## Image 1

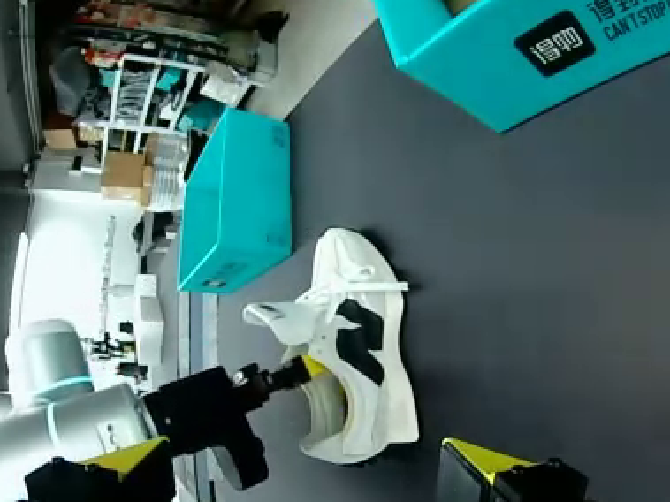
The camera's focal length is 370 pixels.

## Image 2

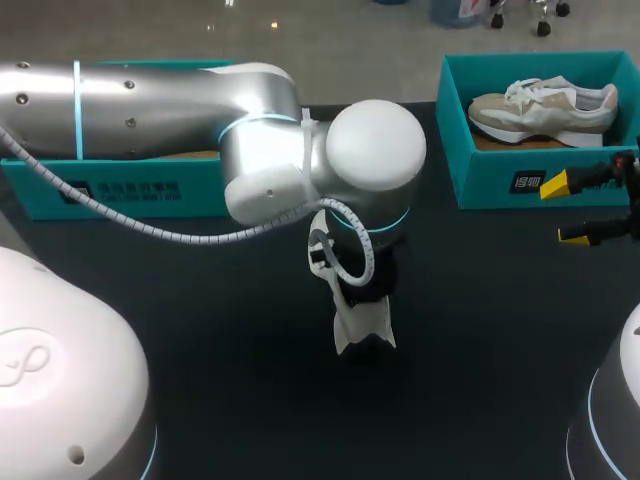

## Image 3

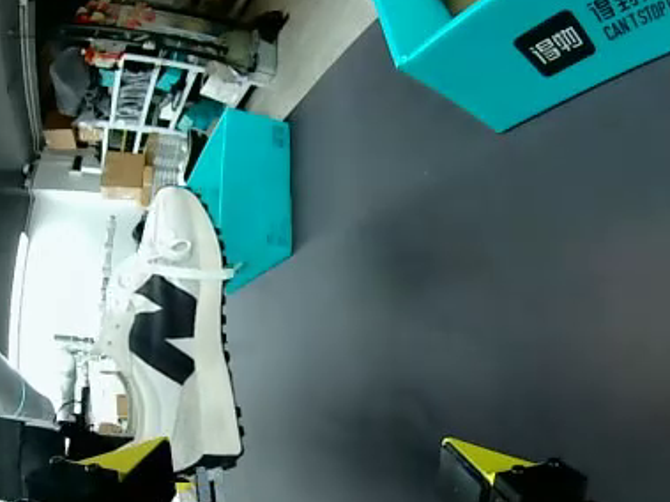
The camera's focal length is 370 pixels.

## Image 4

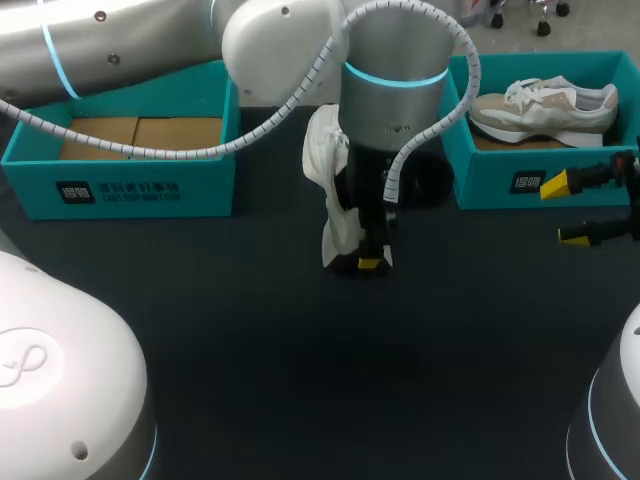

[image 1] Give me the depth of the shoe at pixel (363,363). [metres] 0.38 m.
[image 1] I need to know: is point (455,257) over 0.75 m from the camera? No.
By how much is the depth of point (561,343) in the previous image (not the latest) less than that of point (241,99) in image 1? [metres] 3.53 m.
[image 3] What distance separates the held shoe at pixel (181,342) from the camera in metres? 0.28 m.
